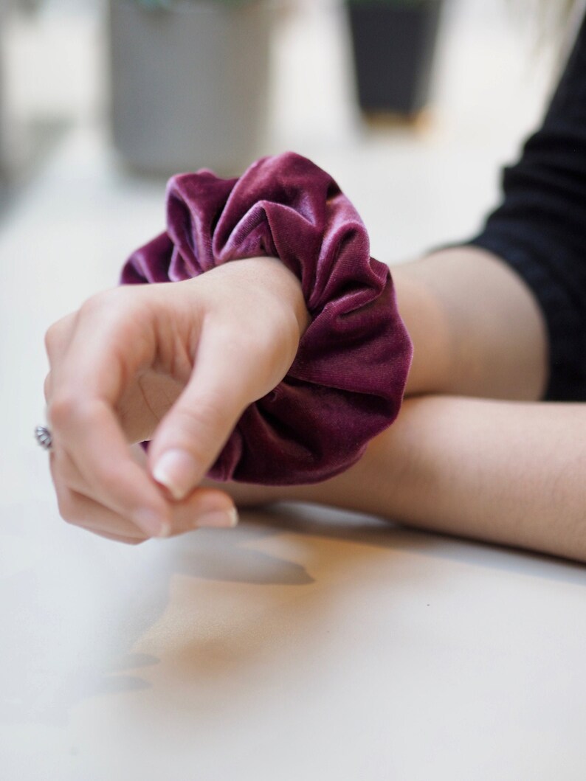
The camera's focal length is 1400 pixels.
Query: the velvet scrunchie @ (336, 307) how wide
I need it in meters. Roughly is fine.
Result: 0.11 meters.
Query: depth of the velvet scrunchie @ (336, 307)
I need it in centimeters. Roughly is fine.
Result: 47 centimeters.
